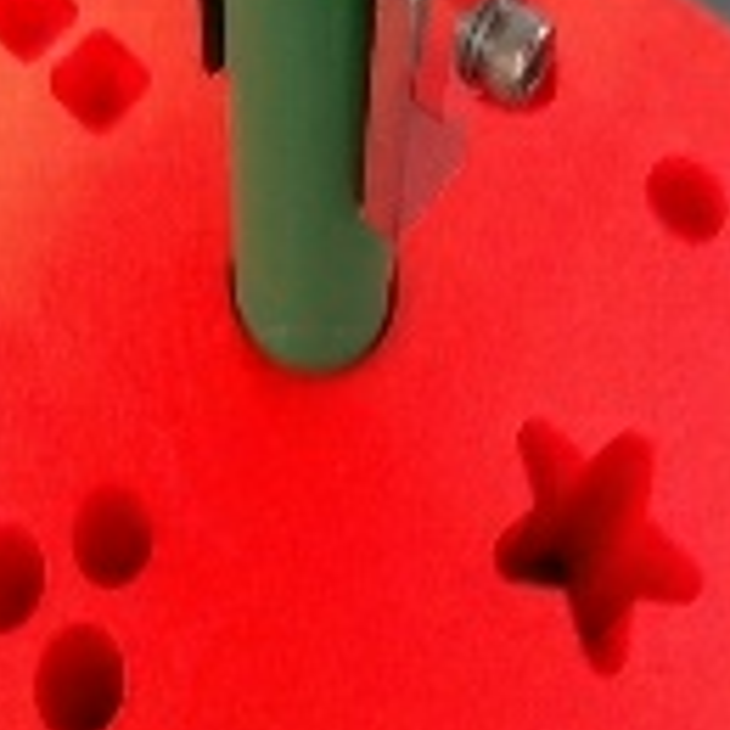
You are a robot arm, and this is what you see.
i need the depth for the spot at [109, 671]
15.3 cm
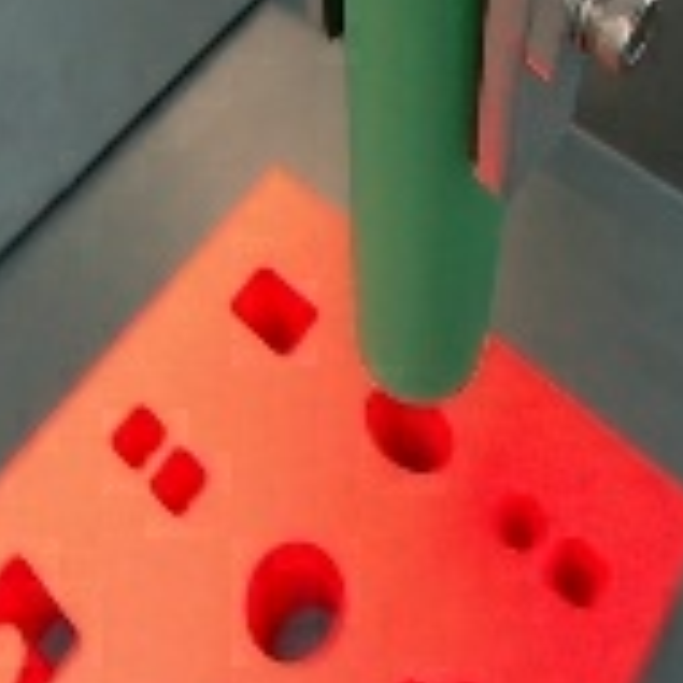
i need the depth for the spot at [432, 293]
16.7 cm
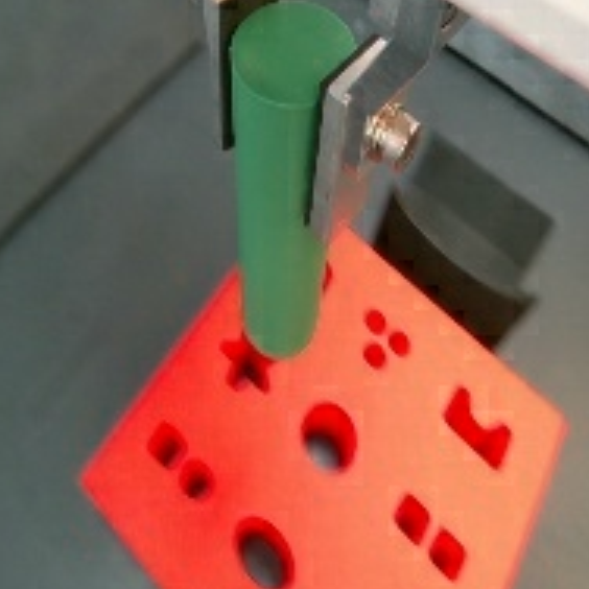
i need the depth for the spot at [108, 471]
29.7 cm
